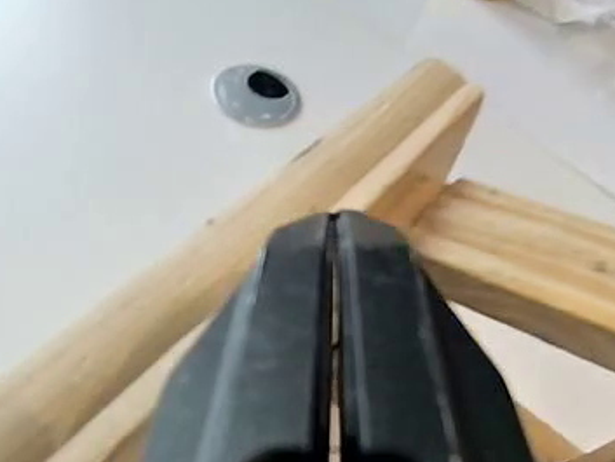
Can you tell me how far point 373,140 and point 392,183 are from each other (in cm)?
1.5

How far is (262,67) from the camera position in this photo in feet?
1.186

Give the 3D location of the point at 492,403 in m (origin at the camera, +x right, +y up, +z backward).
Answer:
(0.021, -0.020, -0.061)

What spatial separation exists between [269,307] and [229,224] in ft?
0.183

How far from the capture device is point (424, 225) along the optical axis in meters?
0.143

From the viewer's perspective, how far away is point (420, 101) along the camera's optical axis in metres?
0.155

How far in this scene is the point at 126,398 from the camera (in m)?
0.093

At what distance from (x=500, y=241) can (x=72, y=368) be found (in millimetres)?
103

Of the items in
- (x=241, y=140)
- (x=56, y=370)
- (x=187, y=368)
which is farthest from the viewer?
(x=241, y=140)

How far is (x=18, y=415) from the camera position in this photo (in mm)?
91

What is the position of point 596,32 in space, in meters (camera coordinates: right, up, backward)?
(0.276, 0.189, -0.493)

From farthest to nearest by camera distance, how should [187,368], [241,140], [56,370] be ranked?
[241,140] > [56,370] > [187,368]

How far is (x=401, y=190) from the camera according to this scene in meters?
0.133

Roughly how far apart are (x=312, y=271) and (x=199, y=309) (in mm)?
40

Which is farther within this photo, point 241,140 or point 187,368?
point 241,140

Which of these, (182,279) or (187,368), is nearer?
(187,368)

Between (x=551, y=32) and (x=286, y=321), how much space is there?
504 millimetres

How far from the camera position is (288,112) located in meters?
0.338

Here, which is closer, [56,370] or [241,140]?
[56,370]

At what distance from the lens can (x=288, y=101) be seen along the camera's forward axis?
344 millimetres

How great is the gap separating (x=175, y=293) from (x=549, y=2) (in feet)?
1.704

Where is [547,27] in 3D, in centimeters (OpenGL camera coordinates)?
(22.3, 18.9, -48.0)

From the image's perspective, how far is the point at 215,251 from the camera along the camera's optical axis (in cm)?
11.7
